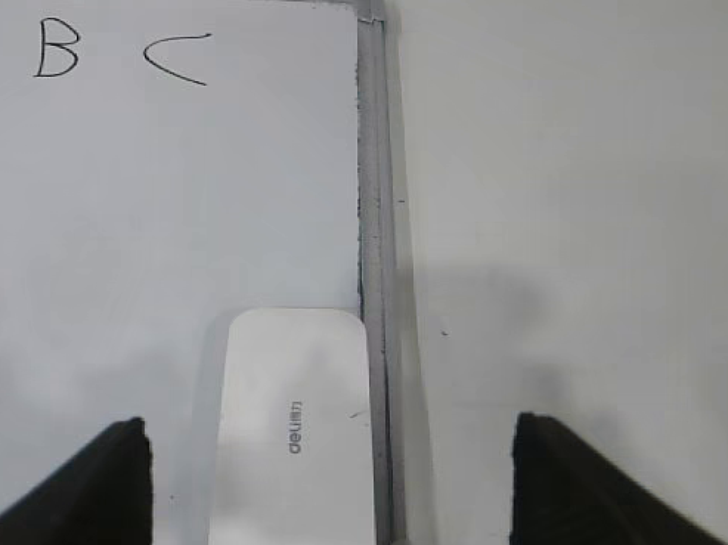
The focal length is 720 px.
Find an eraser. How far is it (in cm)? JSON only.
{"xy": [293, 461], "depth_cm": 27.5}
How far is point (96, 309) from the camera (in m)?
0.35
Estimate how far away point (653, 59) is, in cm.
49.9
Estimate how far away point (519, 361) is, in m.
0.35
